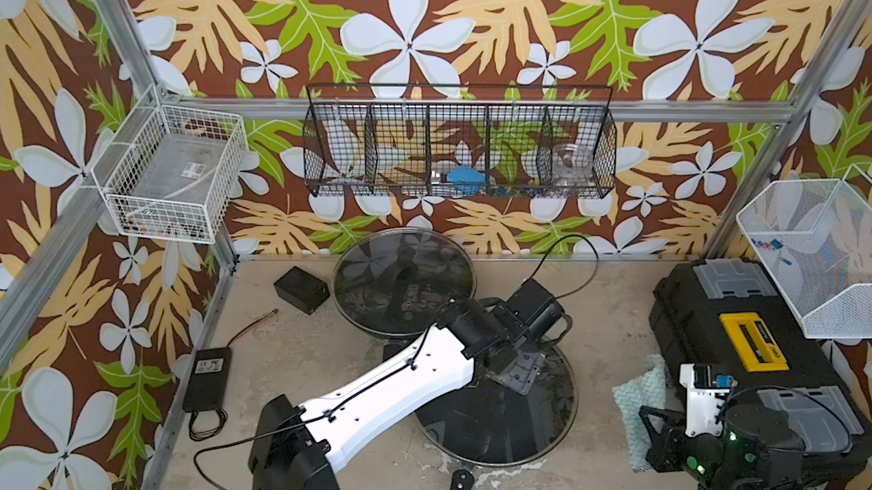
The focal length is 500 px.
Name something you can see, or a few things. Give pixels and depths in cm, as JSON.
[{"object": "glass lid on back pan", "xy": [390, 281], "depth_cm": 95.4}, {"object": "red black adapter cable", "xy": [196, 437], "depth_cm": 92.7}, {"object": "black yellow tool case", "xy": [728, 316], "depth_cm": 90.3}, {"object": "black power adapter brick", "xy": [207, 385], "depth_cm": 98.9}, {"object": "blue object in basket", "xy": [466, 179], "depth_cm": 96.0}, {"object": "small black battery box", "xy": [306, 292], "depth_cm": 110.9}]
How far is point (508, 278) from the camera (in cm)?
120.8
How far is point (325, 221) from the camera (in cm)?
120.1
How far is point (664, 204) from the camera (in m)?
1.154
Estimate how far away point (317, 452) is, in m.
0.454
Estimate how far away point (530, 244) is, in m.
1.251
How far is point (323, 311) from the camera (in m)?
1.134
